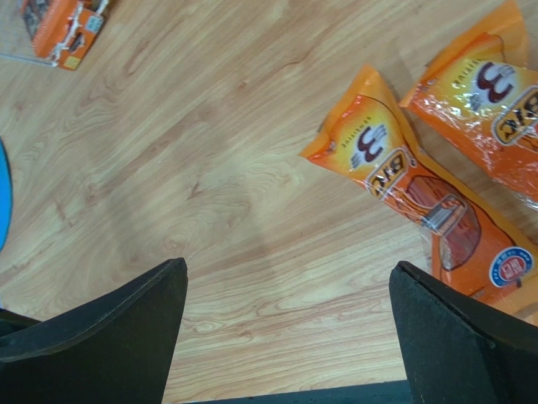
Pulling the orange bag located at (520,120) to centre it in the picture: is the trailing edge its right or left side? Right.
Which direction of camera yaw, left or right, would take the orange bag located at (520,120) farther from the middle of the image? Left.
